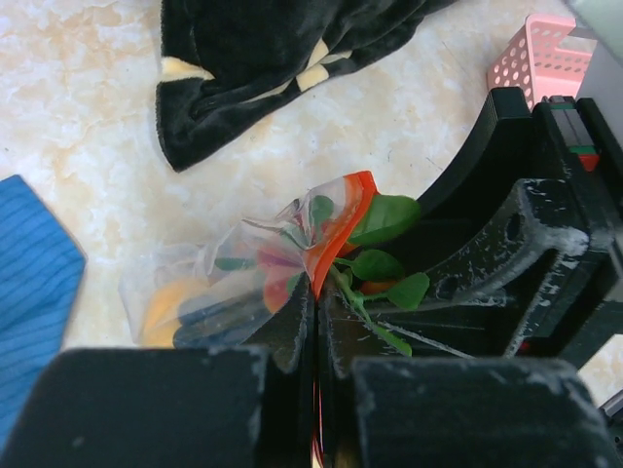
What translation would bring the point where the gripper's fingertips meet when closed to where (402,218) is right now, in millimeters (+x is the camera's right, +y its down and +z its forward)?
(33, -25, 2)

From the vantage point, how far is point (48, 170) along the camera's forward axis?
1.179 feet

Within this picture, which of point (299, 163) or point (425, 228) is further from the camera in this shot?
point (299, 163)

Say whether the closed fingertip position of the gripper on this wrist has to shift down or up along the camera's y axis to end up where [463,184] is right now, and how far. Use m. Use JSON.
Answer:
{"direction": "up", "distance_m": 0.037}

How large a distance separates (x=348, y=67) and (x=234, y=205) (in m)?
0.205

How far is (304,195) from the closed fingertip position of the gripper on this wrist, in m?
0.263

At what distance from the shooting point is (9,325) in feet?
1.046

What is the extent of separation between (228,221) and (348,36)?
9.41 inches

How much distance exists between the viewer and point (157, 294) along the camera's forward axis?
355 mm

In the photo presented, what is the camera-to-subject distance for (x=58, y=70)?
0.379 m

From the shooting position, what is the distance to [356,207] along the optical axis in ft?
0.478

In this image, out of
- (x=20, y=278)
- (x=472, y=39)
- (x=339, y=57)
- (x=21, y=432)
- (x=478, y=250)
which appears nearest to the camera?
(x=21, y=432)

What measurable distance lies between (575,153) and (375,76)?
383 mm

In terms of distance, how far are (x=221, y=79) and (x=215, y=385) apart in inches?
15.68

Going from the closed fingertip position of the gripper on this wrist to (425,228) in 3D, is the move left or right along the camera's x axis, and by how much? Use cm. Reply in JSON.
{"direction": "right", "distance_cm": 4.4}

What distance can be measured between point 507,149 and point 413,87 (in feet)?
1.197

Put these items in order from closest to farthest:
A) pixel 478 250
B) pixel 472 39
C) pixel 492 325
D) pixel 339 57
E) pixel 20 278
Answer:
pixel 478 250, pixel 492 325, pixel 20 278, pixel 339 57, pixel 472 39

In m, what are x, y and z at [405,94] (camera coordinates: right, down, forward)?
(0.106, -0.168, 0.453)

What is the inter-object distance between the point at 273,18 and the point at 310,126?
11.9 centimetres

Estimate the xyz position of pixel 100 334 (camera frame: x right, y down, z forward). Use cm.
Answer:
(-19.6, 9.1, 34.2)

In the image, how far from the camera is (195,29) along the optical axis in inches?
14.22

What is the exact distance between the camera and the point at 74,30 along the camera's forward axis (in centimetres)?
38.9

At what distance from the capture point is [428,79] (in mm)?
463

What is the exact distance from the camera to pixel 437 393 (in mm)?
32

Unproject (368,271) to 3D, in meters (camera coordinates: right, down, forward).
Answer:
(0.022, 0.015, 0.158)
